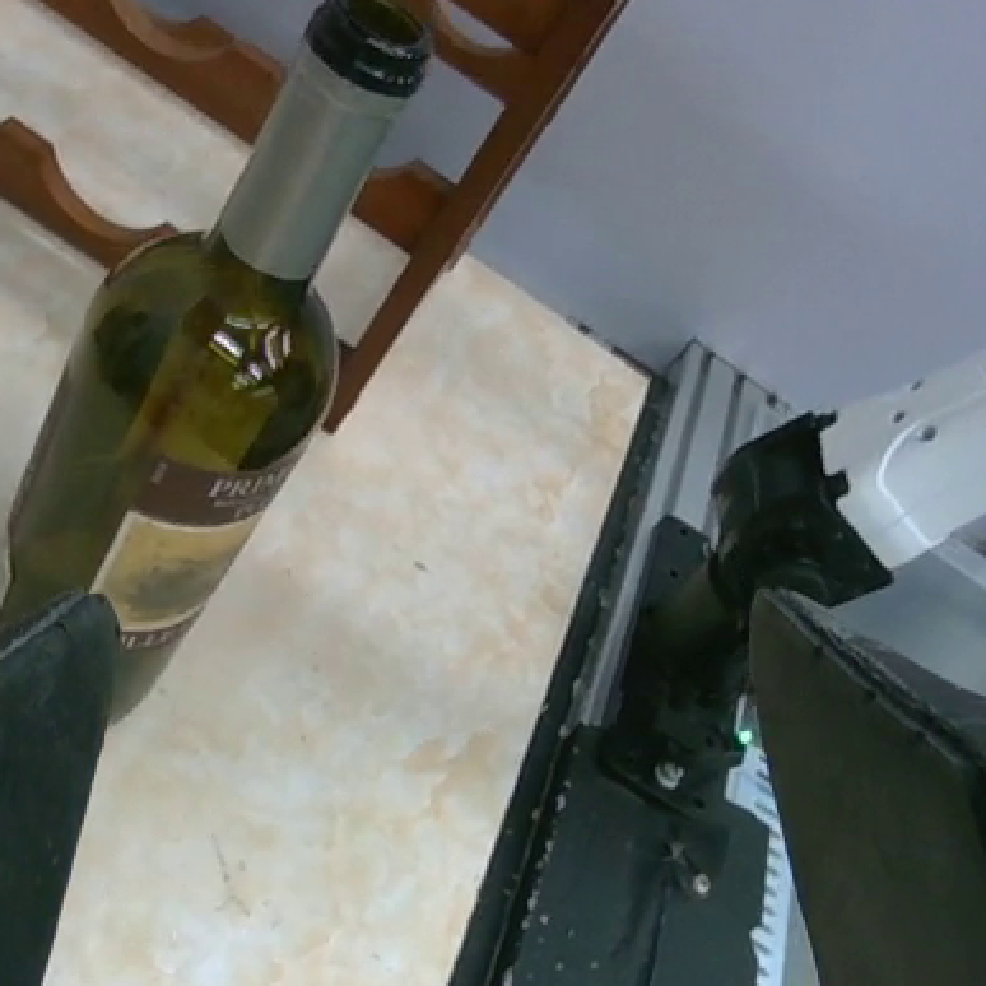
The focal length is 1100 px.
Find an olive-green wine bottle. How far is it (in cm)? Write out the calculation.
Position in the image: (197, 388)
Endpoints: (113, 272), (327, 406)
Size in pixels = sqrt((327 - 113)**2 + (406 - 272)**2) = 252 px
Actual size ~ 6.8 cm
Distance from the camera = focal length * actual size / size in pixels = 1100 * 6.8 / 252 = 29.7 cm
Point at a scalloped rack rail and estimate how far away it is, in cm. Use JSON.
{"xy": [541, 1], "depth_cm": 43.2}
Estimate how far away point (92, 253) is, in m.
0.582
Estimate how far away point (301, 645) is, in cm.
49.7
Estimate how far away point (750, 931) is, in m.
0.503
